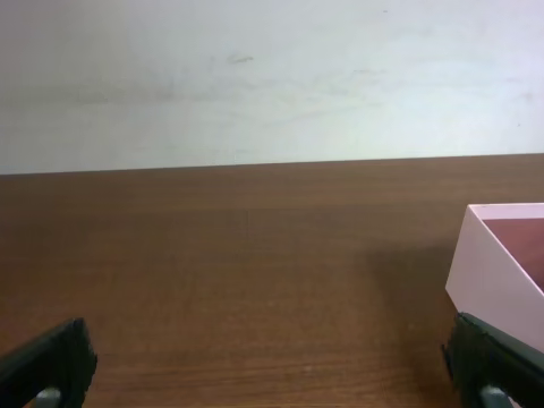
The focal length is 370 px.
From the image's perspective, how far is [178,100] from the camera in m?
0.58

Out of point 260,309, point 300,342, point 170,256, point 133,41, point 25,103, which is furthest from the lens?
point 25,103

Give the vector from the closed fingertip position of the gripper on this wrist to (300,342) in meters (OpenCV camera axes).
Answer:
(0.025, 0.081, 0.209)

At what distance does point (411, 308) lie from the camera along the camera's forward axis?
332mm

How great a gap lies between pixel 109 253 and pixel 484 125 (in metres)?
0.60

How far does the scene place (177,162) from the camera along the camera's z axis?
633mm

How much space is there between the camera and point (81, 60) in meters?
0.55

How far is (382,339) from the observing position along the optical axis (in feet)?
0.99

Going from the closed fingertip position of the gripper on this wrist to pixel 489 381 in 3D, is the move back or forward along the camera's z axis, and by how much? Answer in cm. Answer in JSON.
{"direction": "back", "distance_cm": 1.7}

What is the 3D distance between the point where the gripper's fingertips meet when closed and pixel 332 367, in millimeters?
215

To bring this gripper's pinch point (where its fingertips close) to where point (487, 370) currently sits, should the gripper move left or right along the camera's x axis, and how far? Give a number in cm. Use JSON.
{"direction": "right", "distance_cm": 4.7}

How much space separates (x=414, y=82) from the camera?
568 millimetres

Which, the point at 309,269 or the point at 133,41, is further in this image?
the point at 133,41

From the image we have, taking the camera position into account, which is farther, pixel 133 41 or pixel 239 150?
pixel 239 150

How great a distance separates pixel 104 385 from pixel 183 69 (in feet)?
1.45

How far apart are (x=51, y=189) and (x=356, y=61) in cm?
51.3

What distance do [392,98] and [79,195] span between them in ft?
1.66

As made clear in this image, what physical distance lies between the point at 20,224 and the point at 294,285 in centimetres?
38.1

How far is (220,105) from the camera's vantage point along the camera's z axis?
0.58 metres

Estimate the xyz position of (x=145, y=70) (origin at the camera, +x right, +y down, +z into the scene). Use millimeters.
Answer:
(-192, -202, 557)

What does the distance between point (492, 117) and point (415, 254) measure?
341 mm

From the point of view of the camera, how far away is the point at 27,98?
57.6cm

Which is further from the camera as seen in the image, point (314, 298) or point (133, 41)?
point (133, 41)

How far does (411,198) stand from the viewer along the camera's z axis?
0.51 meters

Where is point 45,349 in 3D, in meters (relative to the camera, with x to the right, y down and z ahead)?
(-0.047, 0.030, 0.076)

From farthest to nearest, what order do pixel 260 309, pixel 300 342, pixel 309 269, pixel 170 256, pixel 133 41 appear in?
pixel 133 41 > pixel 170 256 > pixel 309 269 > pixel 260 309 > pixel 300 342

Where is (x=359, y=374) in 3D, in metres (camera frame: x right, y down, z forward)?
(0.066, 0.129, 0.276)
